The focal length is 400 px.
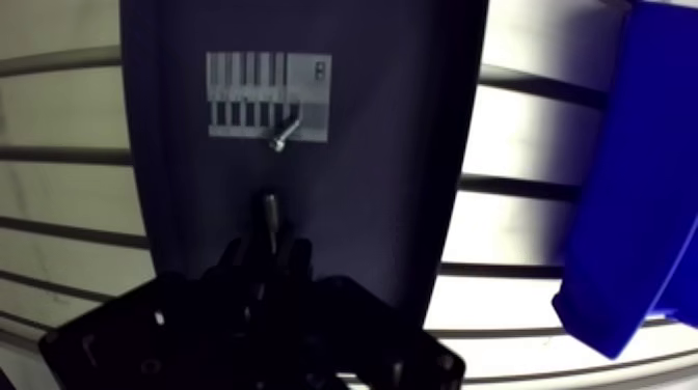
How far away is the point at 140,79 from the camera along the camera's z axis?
0.438 ft

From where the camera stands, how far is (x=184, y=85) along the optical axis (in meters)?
0.149

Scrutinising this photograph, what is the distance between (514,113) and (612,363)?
0.241 m

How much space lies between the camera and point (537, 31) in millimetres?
141

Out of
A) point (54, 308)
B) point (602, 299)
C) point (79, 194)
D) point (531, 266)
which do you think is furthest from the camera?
point (54, 308)

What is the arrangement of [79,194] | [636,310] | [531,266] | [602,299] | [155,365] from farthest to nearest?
[531,266]
[79,194]
[602,299]
[636,310]
[155,365]

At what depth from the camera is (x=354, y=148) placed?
16.3cm

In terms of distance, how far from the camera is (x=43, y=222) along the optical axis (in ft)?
0.640

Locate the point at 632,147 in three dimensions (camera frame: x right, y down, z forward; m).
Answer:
(0.123, -0.025, 0.136)

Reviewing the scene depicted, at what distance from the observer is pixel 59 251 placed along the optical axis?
201 mm

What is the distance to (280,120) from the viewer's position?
0.514 feet

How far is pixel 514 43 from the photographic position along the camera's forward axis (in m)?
0.144

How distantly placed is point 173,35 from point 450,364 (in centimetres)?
15.2

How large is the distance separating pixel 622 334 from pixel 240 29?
199 mm

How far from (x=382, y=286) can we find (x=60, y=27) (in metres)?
0.206

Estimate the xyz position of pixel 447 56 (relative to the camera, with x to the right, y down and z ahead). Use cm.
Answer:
(3.9, -5.7, 14.1)

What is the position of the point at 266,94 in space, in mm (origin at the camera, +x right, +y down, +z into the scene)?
(-31, -44, 151)

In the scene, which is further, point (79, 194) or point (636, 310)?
point (79, 194)

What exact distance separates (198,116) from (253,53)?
0.036 m

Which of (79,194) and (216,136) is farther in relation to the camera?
(79,194)

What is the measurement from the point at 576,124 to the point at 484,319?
123 millimetres

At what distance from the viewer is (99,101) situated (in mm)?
156

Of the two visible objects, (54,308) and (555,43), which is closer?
(555,43)
